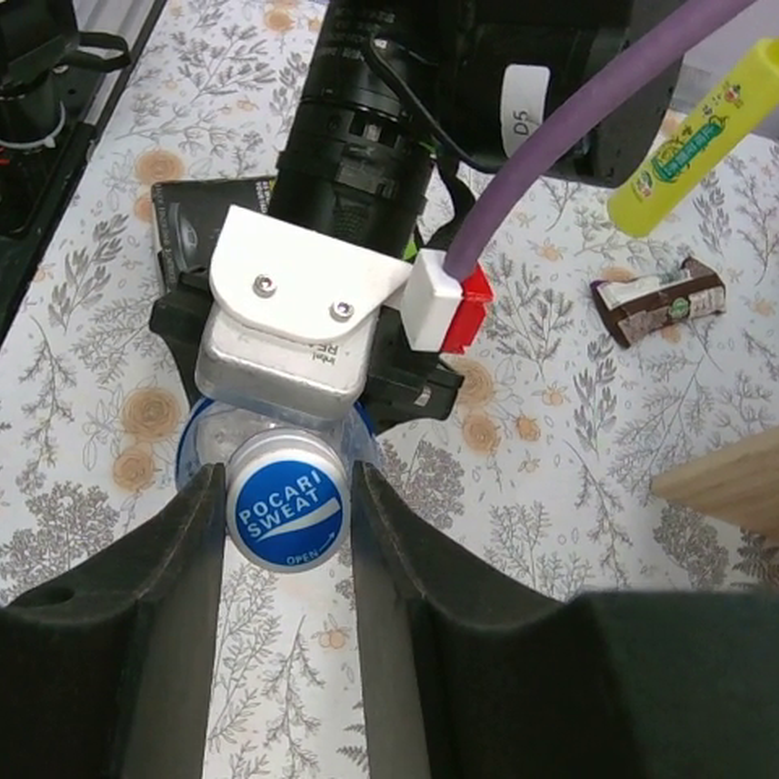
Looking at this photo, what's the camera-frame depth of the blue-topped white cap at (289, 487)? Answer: 13.7 centimetres.
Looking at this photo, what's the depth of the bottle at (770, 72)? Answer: 42.9 centimetres.
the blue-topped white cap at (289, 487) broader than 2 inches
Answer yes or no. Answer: No.
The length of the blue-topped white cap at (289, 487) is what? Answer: 3.1 centimetres.
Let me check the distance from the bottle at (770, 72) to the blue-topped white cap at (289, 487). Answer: 49.7 centimetres.
